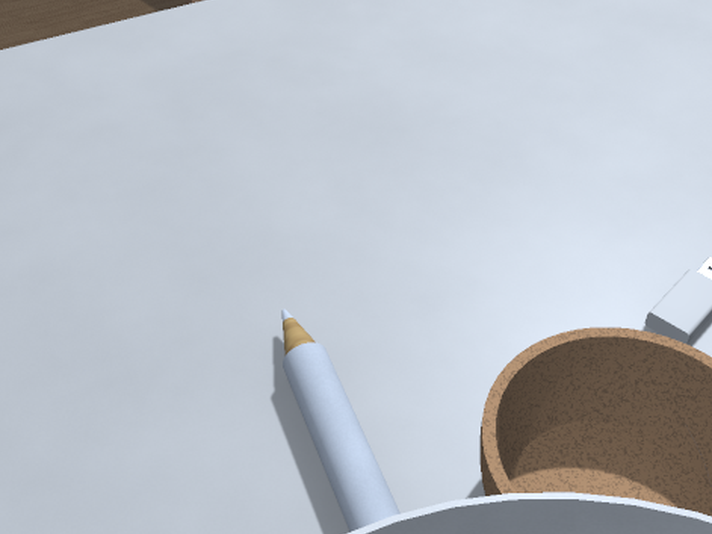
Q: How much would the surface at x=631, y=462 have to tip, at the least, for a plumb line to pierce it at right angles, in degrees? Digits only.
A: 0
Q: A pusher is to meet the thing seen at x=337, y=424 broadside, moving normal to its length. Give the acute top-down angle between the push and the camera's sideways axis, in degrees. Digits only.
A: 21
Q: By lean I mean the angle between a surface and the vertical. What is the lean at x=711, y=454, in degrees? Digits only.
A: 20
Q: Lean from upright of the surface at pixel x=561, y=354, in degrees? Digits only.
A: 3
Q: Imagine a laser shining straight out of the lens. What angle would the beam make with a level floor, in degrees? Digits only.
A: 45
